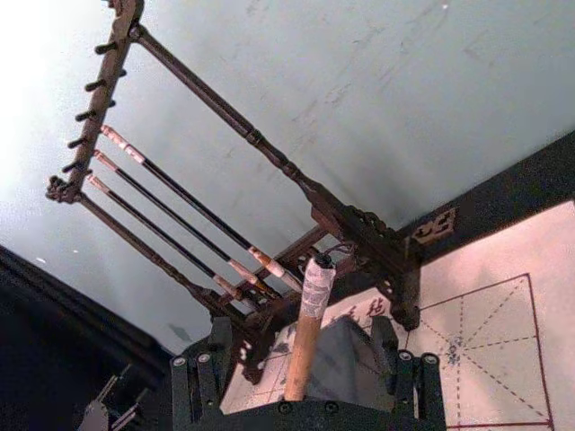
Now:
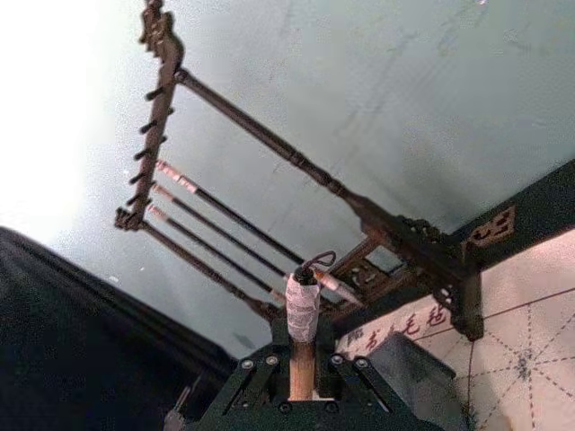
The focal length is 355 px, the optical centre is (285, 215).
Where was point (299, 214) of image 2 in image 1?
[250, 202]
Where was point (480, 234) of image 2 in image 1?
[422, 232]
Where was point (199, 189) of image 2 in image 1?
[146, 160]
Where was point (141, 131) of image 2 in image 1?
[86, 89]
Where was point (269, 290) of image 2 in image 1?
[212, 275]
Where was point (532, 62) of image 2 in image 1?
[482, 71]
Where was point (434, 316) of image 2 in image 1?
[374, 308]
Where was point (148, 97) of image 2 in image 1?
[98, 50]
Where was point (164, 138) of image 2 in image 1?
[113, 103]
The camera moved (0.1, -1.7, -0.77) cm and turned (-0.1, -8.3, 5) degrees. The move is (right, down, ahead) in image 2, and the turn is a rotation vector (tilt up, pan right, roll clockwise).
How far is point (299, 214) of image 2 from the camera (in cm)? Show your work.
In image 1: (250, 202)
Lens distortion: small
Corrected for the turn = (250, 202) rotated by (0.1, 8.3, -5) degrees = (300, 202)
Shift in y = 202 - 214 = -12 px
Pixels from centre = 202 - 215 = -13 px
Depth = (focal length * move down - pixels from centre * move ahead) / shift = (355 * (-1.7) - (-13) * (-0.77)) / (-12) = (-603.5 - 10.01) / (-12) = -613.51 / (-12) = 51.1 cm
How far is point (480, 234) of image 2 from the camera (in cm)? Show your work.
In image 1: (422, 232)
Lens distortion: small
Corrected for the turn = (422, 232) rotated by (0.1, 8.3, -5) degrees = (486, 217)
Shift in y = 217 - 234 = -17 px
Pixels from centre = 217 - 215 = 2 px
Depth = (focal length * move down - pixels from centre * move ahead) / shift = (355 * (-1.7) - 2 * (-0.77)) / (-17) = (-603.5 - (-1.54)) / (-17) = -601.96 / (-17) = 35.4 cm
